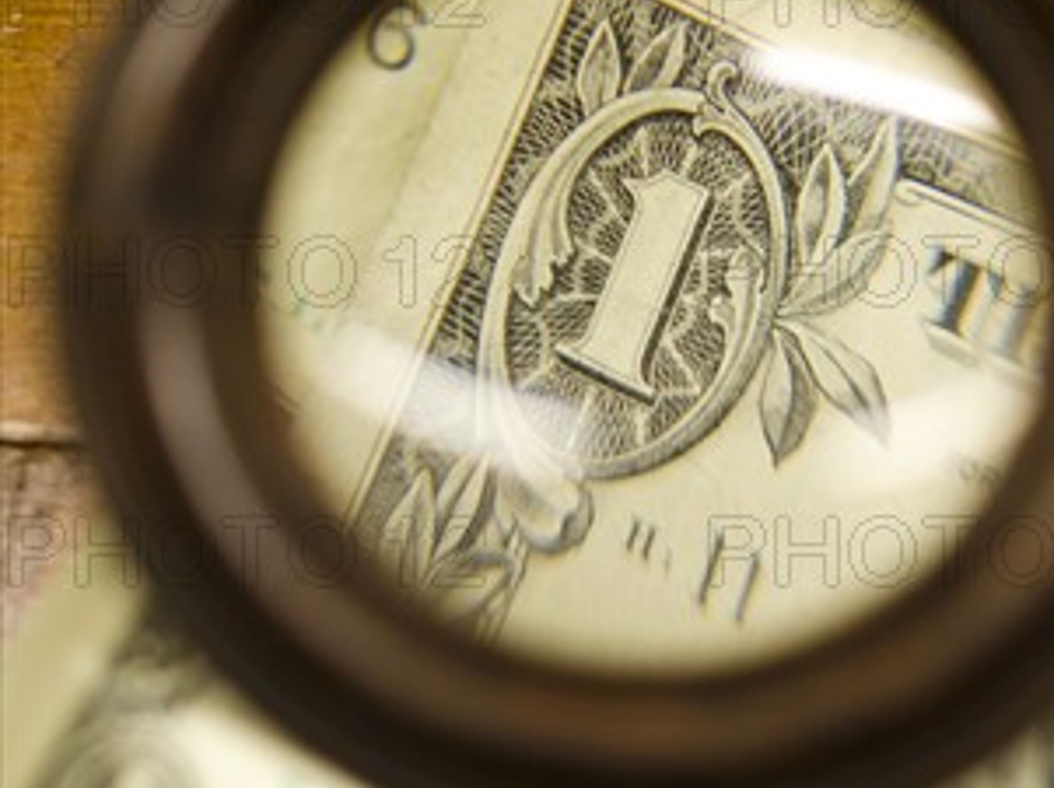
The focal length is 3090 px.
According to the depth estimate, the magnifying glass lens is 228 millimeters from the camera.
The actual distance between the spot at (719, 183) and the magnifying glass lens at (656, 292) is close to 9 millimeters.
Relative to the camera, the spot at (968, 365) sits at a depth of 226 millimeters.
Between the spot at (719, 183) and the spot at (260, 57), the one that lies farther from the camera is the spot at (719, 183).
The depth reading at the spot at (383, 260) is 232 millimeters.
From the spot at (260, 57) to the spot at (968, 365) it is 65 millimeters.
